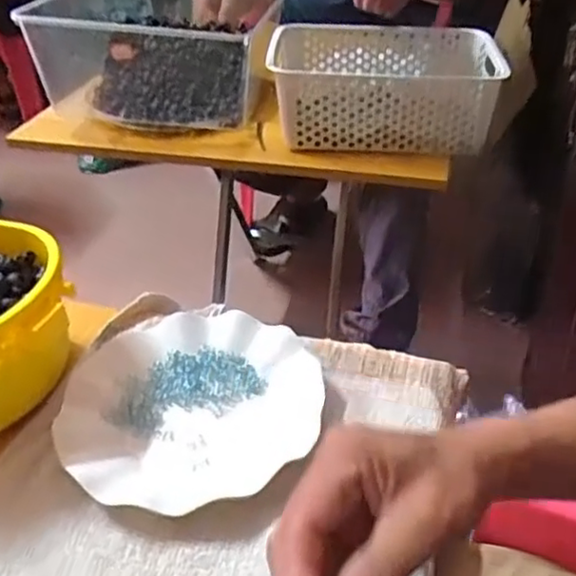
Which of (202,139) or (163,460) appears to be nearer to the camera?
(163,460)

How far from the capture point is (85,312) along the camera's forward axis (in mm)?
599

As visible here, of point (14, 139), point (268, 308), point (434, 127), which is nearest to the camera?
point (434, 127)

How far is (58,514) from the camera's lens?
17.33 inches

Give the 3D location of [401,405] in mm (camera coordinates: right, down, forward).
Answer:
(93, 94, 517)

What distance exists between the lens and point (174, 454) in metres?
0.47

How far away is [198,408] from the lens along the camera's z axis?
0.51 meters

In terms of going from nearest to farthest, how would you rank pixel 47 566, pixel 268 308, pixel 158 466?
pixel 47 566
pixel 158 466
pixel 268 308

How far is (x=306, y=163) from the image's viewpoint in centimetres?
85.0

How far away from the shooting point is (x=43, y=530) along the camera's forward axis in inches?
17.01

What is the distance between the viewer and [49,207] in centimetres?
203.4

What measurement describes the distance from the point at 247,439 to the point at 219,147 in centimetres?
53.0

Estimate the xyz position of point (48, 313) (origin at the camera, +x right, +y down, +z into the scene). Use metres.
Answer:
(-0.158, 0.016, 0.461)

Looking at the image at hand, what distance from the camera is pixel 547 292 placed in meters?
0.91

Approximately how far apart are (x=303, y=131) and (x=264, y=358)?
400 millimetres

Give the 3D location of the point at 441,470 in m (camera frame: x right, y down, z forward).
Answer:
(0.072, 0.085, 0.298)

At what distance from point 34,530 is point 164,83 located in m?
0.62

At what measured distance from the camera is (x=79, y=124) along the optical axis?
3.046 ft

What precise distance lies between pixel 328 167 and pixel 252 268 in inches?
27.17

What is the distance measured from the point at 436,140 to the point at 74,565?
25.77 inches

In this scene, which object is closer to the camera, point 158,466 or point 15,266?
point 158,466

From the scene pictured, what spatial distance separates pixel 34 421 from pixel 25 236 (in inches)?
5.59

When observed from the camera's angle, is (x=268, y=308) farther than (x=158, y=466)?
Yes
